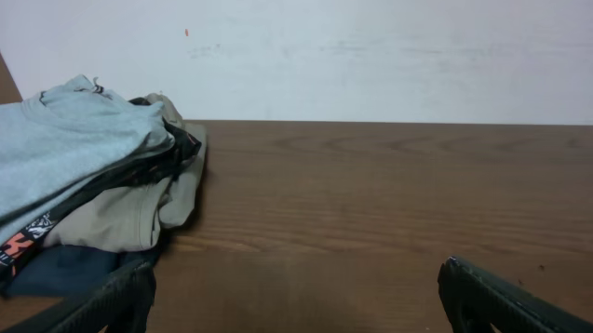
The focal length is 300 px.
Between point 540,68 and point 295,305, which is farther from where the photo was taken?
point 540,68

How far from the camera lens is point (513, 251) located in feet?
1.049

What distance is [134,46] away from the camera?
54.0cm

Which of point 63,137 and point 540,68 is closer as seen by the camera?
point 63,137

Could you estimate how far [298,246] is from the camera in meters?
0.324

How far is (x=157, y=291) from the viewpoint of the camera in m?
0.276

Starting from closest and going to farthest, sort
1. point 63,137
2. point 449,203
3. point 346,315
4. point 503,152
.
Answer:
point 346,315 → point 63,137 → point 449,203 → point 503,152

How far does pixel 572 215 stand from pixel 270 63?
1.633 ft

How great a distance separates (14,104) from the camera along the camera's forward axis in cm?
29.6

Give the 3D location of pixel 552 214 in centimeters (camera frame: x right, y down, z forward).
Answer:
(32.0, 6.0, 37.2)

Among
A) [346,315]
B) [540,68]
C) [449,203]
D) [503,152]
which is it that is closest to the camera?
[346,315]

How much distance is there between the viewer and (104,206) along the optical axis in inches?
10.81

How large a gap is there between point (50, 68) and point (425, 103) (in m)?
0.714

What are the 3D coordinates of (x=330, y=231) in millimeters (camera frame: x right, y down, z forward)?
(38, 74, 345)

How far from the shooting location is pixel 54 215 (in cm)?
26.0

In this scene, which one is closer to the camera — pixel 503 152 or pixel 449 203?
pixel 449 203

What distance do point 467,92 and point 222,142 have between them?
0.469 meters

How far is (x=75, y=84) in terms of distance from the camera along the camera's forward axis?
33.3cm

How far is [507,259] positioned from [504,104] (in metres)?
0.397

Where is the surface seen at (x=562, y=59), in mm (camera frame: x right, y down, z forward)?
(483, -193, 540)

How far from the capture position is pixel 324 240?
1.090ft

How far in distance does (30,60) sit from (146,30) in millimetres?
234

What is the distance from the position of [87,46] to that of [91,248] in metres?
0.438
